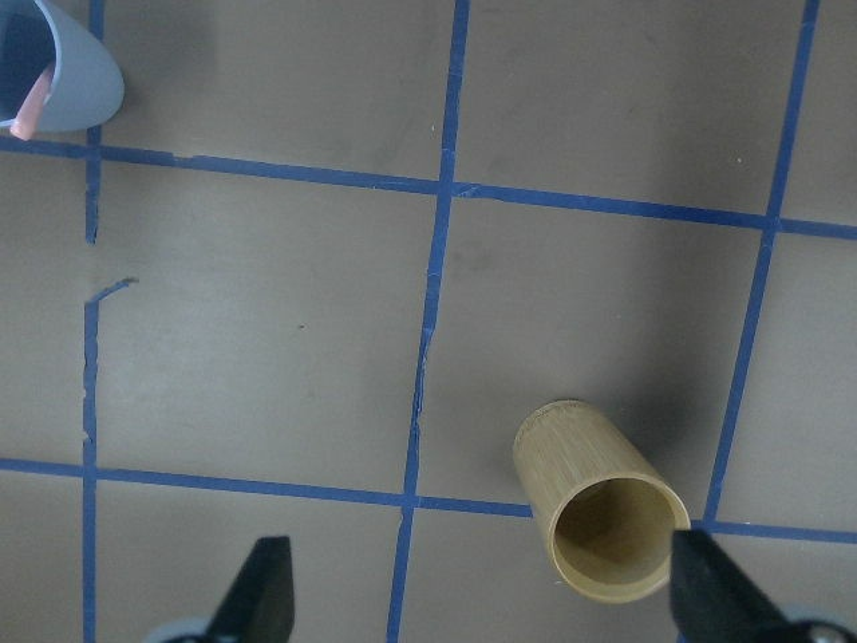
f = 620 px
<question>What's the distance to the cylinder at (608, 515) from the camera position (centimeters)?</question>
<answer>43.4</answer>
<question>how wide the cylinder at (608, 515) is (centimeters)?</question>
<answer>7.8</answer>
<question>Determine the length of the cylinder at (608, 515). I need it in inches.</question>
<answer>5.6</answer>
